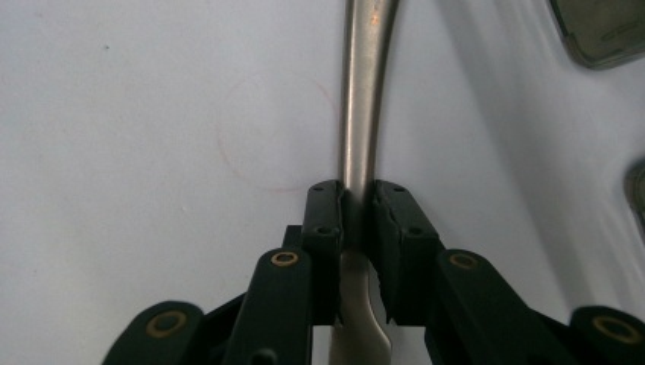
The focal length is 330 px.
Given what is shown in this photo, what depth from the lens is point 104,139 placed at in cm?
10.5

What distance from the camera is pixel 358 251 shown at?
0.089 m

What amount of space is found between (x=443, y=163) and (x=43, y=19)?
0.133 meters

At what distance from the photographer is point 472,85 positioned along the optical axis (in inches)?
4.04

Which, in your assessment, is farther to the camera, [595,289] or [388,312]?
[595,289]

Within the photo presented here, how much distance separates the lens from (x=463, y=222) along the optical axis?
107 mm

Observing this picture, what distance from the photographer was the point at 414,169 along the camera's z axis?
0.105 m

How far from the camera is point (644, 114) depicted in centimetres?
10.4

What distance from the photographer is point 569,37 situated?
0.098 metres

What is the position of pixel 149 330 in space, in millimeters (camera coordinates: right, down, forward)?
(-27, 24, 52)

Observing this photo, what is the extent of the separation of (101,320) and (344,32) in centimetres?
12.4

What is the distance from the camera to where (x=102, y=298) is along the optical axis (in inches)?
4.33

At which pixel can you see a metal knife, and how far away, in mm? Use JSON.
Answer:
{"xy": [364, 98], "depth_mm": 101}

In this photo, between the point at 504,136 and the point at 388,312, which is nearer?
the point at 388,312

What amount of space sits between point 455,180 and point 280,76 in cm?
6.4

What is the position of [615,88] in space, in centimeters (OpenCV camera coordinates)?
(9.2, -2.9, 10.3)
